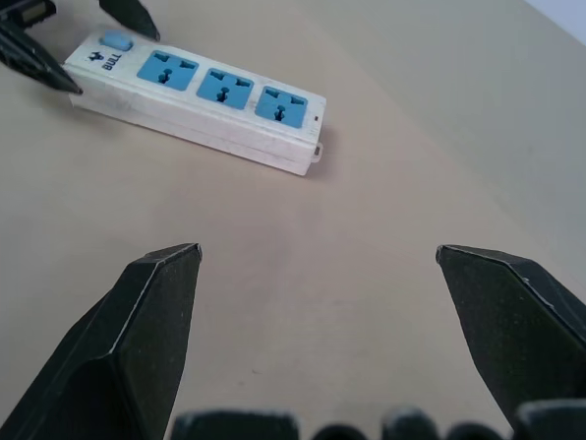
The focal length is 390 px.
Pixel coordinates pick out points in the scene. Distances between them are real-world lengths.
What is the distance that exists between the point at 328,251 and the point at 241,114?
0.351ft

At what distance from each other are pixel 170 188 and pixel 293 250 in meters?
0.088

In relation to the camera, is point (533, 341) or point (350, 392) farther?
point (350, 392)

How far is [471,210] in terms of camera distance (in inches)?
11.92

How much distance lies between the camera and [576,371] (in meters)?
0.060

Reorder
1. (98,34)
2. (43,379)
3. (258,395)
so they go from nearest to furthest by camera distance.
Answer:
(43,379)
(258,395)
(98,34)

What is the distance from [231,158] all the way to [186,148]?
32 mm

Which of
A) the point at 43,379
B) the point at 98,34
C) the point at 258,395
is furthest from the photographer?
the point at 98,34

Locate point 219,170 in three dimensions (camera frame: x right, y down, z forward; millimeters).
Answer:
(-50, -34, 267)

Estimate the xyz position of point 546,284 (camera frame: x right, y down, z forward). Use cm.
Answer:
(4.5, 1.1, 6.9)

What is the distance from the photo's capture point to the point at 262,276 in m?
0.230

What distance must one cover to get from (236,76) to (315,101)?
5.9 cm

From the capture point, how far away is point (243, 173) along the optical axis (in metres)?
0.271

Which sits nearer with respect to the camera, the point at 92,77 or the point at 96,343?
the point at 96,343

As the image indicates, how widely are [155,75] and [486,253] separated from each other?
0.795 feet

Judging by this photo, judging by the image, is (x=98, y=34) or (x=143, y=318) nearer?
(x=143, y=318)

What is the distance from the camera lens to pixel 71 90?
0.231 m

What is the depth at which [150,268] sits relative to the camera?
0.073m

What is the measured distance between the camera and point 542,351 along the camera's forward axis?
0.066m

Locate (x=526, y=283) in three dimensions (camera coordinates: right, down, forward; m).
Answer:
(0.042, 0.011, 0.069)

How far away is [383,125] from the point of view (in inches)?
13.20

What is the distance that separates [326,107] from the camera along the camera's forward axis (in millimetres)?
329

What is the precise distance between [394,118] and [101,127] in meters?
0.237
